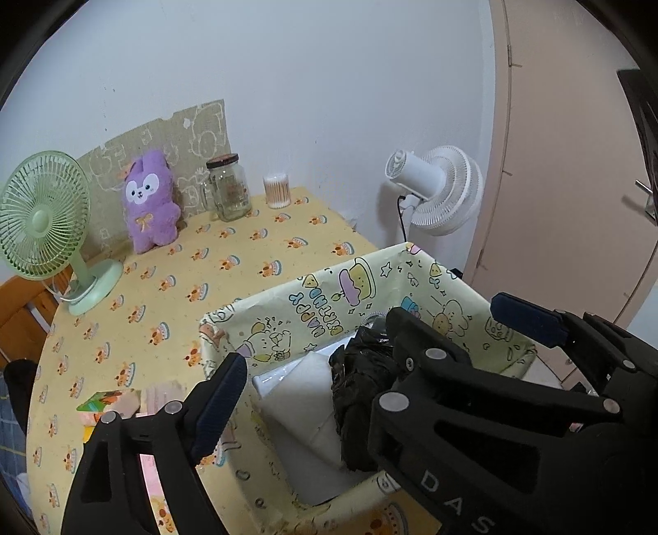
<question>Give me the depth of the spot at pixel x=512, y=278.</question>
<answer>Depth: 1011 millimetres.</answer>
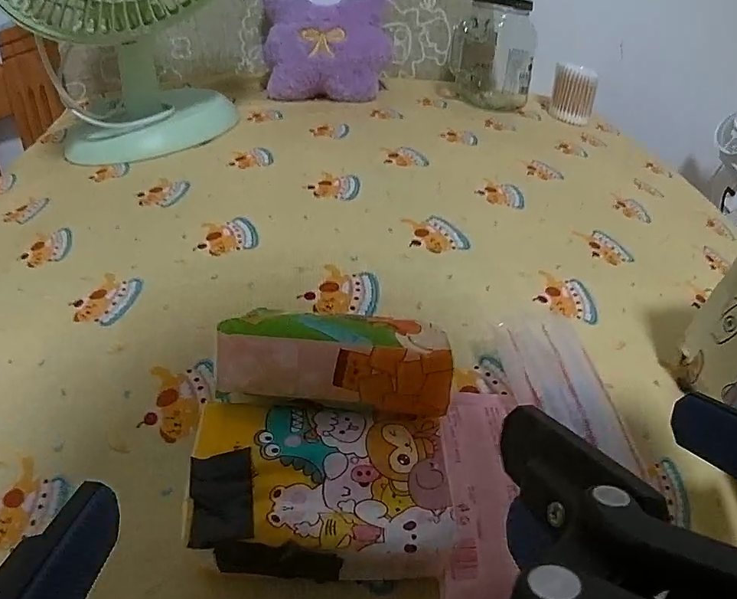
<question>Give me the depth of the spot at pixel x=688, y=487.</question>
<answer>Depth: 150 millimetres.</answer>
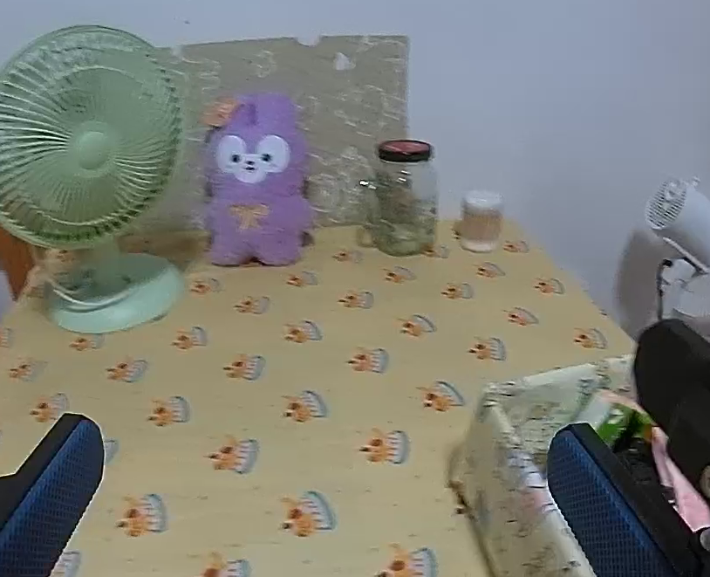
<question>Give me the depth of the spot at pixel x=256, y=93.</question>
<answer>Depth: 698 millimetres.</answer>
